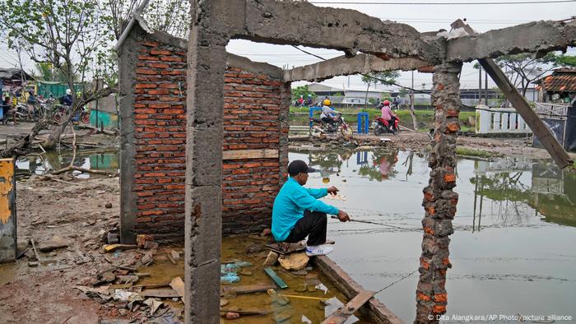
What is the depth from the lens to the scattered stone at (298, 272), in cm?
551.6
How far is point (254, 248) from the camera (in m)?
6.172
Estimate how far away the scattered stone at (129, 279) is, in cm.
485.2
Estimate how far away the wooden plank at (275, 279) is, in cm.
517.2
